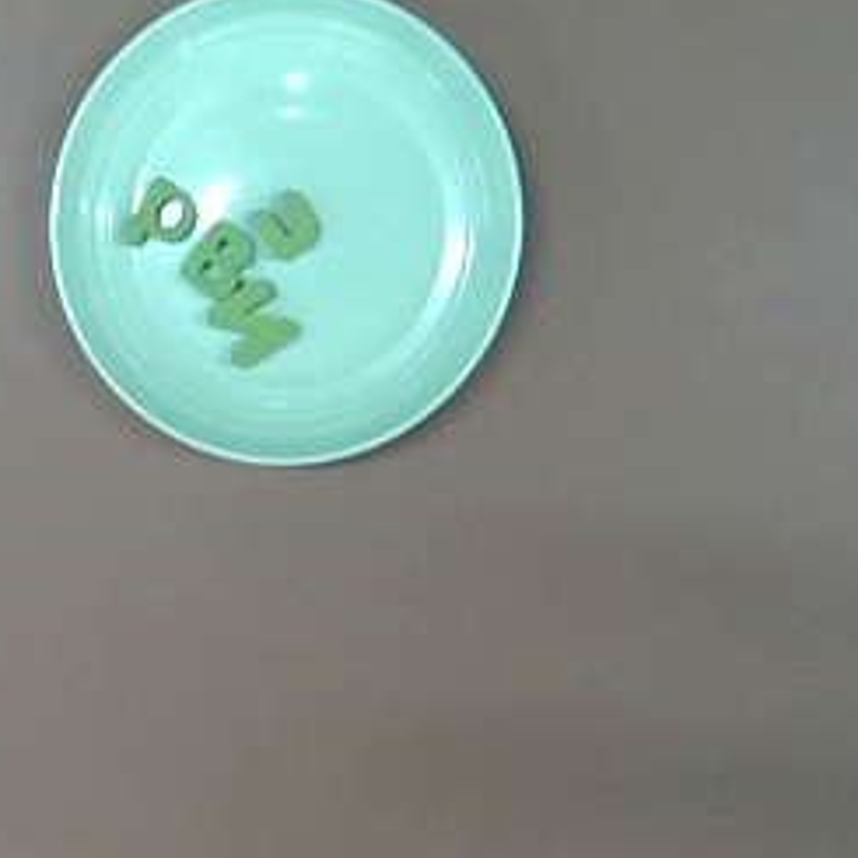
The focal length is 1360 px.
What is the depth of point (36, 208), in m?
0.60
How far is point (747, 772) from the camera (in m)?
0.63
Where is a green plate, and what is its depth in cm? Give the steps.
Position in the image: (288, 173)
Opposite edges: (54, 222), (520, 222)
Size in the image = 520 - 54 = 466 px
Real size ≈ 19.8 cm
Depth = focal length * real size / size in the image = 1360 * 19.8 / 466 = 57.8 cm
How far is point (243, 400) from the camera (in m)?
0.60
